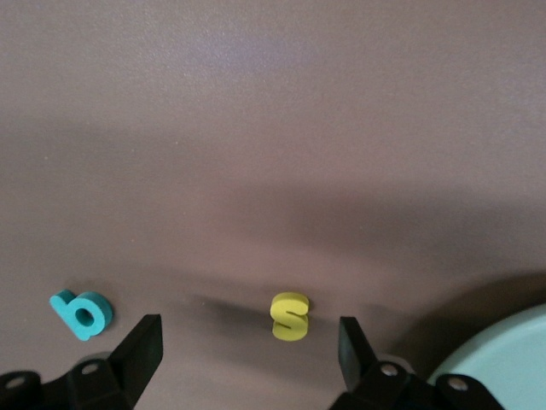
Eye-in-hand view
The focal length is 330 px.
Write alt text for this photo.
Two small colourful letter-shaped pieces lie on a plain brownish surface, with black gripper fingers and part of a pale green round object at the bottom edge.
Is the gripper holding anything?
No, there is nothing held between its fingers.
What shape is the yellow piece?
It is shaped like the letter S.
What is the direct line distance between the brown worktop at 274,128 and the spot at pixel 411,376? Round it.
12 cm
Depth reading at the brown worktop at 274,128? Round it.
16 cm
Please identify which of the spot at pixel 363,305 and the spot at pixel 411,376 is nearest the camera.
the spot at pixel 411,376
